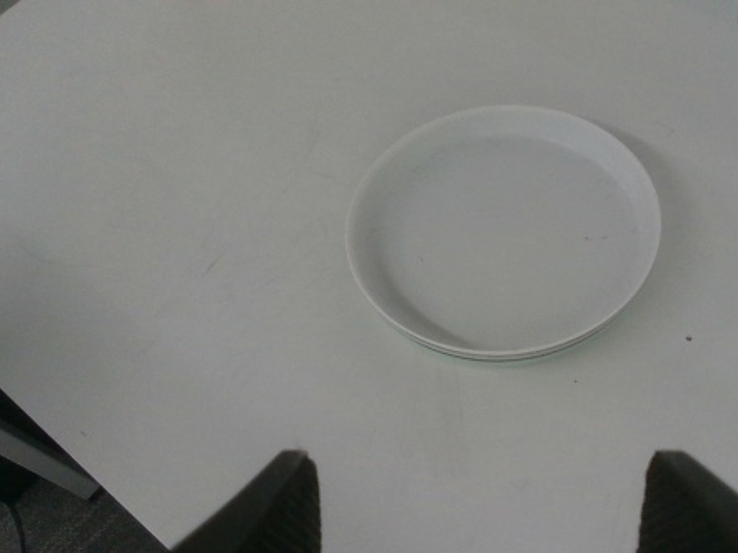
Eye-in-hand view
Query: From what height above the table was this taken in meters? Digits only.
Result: 0.395
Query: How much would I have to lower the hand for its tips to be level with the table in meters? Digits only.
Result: 0.276
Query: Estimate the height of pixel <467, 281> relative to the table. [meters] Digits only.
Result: 0.000
